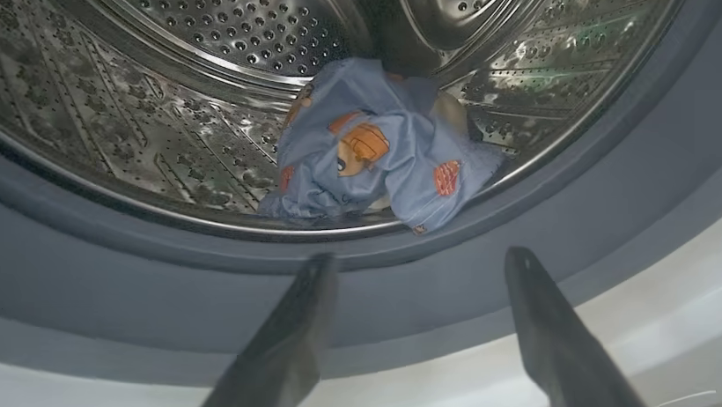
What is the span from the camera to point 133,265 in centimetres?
21.4

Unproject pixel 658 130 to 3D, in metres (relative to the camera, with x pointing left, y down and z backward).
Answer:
(-0.129, -0.032, -0.168)

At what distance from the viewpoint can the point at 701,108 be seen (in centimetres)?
15.0

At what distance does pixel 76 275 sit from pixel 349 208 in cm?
13.5

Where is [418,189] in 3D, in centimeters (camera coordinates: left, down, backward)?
(-3.3, -0.7, -24.3)

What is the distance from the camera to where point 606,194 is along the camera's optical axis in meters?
0.189

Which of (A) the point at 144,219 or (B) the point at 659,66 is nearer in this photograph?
(B) the point at 659,66

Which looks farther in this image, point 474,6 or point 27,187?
point 474,6

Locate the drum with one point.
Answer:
[179, 9]

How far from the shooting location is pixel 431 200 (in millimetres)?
239

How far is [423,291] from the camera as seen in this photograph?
0.223m

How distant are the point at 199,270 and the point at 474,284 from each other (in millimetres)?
137

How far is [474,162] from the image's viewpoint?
245 millimetres

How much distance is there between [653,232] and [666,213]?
1.2 cm

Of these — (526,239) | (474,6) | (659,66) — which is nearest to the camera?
(659,66)

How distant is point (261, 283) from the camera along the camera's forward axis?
23.4 centimetres

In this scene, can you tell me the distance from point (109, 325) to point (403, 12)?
0.406m

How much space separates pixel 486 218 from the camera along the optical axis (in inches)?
9.20
